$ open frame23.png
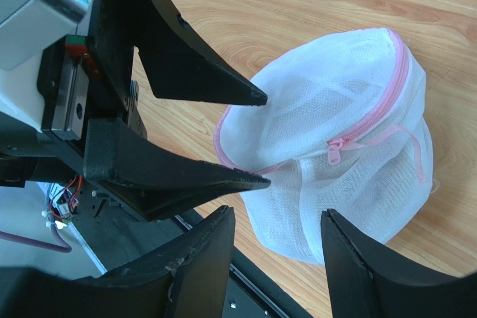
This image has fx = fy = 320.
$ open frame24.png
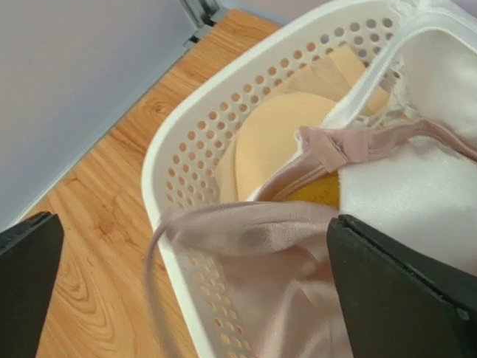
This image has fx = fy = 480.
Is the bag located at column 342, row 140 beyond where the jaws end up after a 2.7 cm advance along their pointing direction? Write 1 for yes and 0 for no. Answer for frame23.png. 1
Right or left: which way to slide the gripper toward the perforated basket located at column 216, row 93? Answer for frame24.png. right
